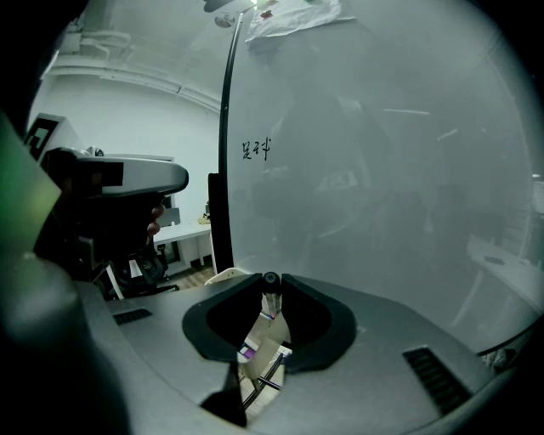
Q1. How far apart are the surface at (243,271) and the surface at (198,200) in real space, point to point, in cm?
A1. ~226.9 cm

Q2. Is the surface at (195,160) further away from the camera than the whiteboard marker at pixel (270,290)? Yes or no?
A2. yes

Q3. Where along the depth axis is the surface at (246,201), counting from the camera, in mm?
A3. ~180 mm

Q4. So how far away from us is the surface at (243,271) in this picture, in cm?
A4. ~20.4 cm

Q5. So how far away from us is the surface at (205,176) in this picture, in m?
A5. ~2.159 m

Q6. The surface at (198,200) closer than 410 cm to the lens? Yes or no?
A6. yes

